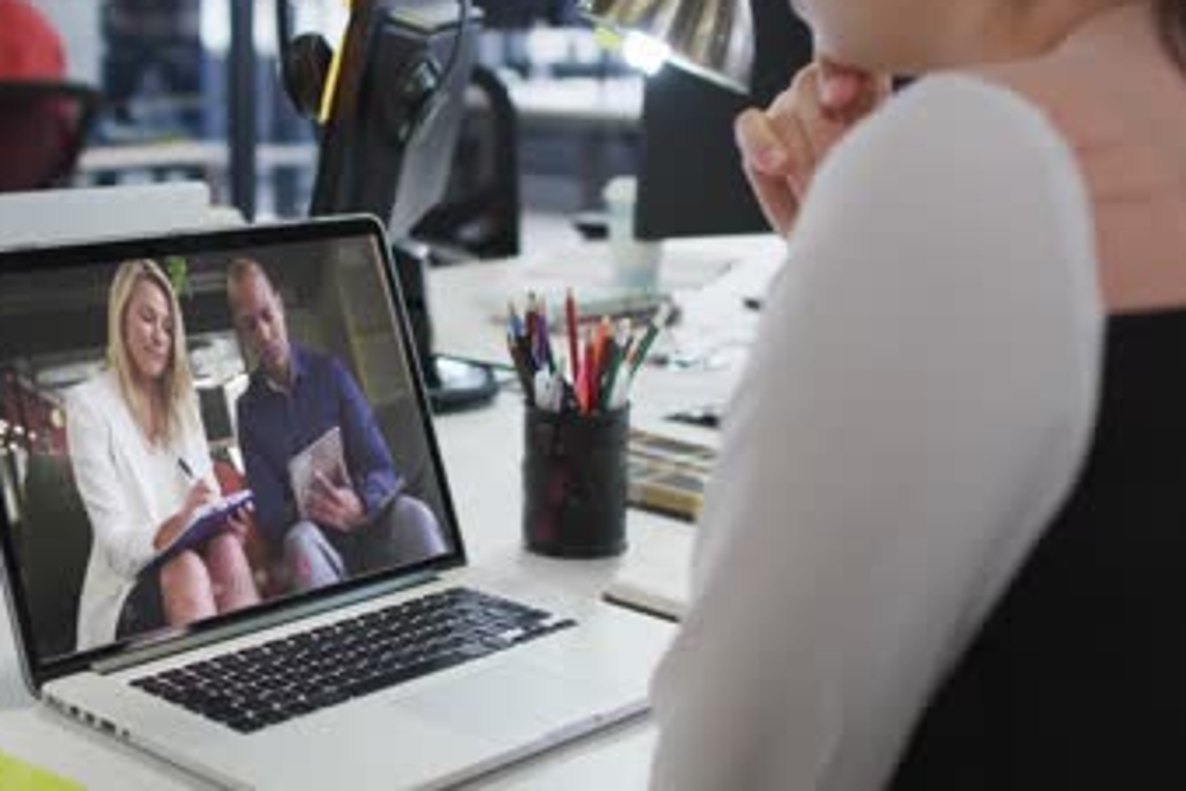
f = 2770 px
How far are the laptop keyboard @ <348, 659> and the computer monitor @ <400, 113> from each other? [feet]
2.0

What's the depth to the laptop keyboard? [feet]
5.4

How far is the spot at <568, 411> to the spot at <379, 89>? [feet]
1.3

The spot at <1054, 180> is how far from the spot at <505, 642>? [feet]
1.8

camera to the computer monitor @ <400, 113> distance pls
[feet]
7.0

